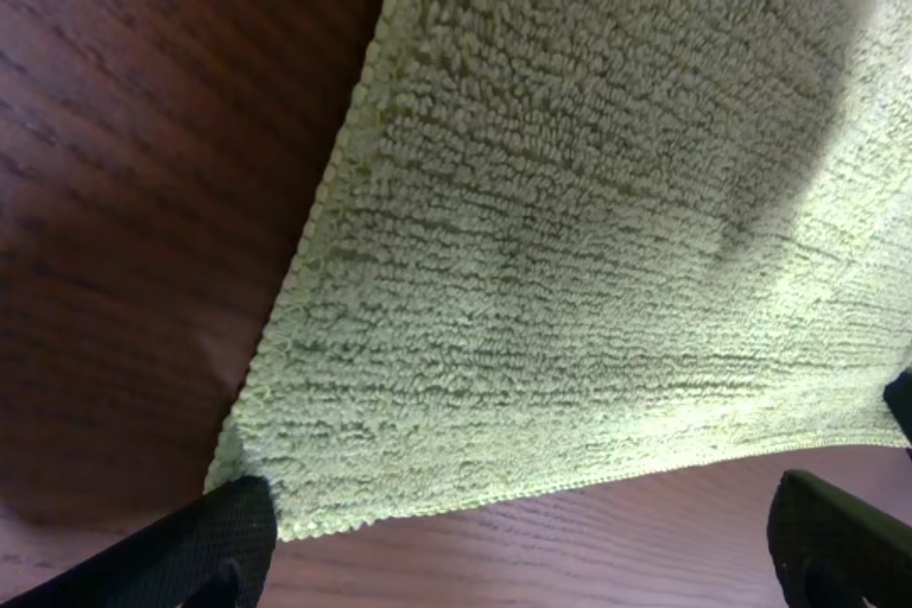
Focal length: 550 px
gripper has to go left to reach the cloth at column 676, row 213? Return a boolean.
False
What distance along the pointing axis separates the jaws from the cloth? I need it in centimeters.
4.3
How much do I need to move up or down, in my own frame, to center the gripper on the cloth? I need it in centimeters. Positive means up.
+3.8
